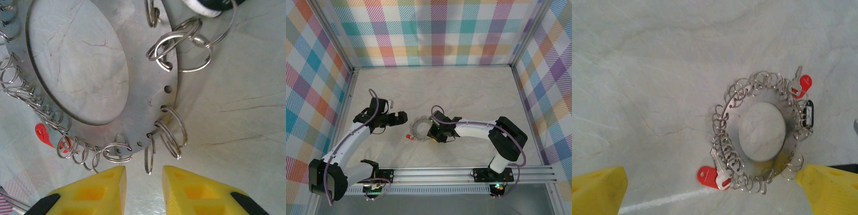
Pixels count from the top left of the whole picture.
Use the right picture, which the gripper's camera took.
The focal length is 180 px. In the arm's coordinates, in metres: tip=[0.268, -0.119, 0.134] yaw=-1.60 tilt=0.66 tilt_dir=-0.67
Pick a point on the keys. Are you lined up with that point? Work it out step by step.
Keys: pixel (722, 174)
Going straight down, the gripper lands at: (669, 145)
Offset right in the image ≈ 0.067 m
Offset up in the image ≈ -0.041 m
Image right, in the arm's axes = (cos(yaw), sin(yaw)) = (cos(-1.60), sin(-1.60)) = (-0.029, -1.000)
Image up, in the arm's axes = (-sin(yaw), cos(yaw)) = (1.000, -0.029)
Move = offset right · image right + offset up · image up = 0.067 · (-0.029, -1.000) + (-0.041) · (1.000, -0.029) = (-0.043, -0.066) m
Goal = tip + move = (0.268, -0.119) + (-0.043, -0.066) = (0.225, -0.185) m
Distance to move = √((-0.043)² + (-0.066)²) = 0.079 m
Lined up (within 0.02 m)? 0.079 ≥ 0.02, so no
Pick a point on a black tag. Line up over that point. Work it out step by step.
Black tag: pixel (809, 114)
Going straight down, the gripper lands at: (669, 145)
Offset right in the image ≈ 0.231 m
Offset up in the image ≈ 0.035 m
Image right, in the arm's axes = (cos(yaw), sin(yaw)) = (cos(-1.60), sin(-1.60)) = (-0.029, -1.000)
Image up, in the arm's axes = (-sin(yaw), cos(yaw)) = (1.000, -0.029)
Move = offset right · image right + offset up · image up = 0.231 · (-0.029, -1.000) + 0.035 · (1.000, -0.029) = (0.028, -0.232) m
Goal = tip + move = (0.268, -0.119) + (0.028, -0.232) = (0.296, -0.351) m
Distance to move = √(0.028² + (-0.232)²) = 0.234 m
Lined up before the move (within 0.02 m)? 0.234 ≥ 0.02, so no
